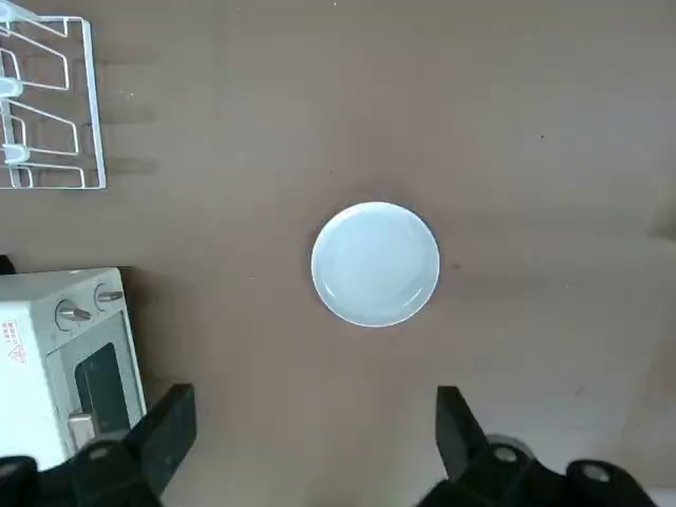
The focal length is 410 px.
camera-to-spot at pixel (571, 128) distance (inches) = 22.3
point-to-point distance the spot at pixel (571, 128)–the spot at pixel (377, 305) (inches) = 14.6
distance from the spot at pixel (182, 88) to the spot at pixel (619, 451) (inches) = 34.6
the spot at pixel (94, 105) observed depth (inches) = 22.7
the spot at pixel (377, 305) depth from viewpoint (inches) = 24.2
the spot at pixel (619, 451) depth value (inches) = 26.0
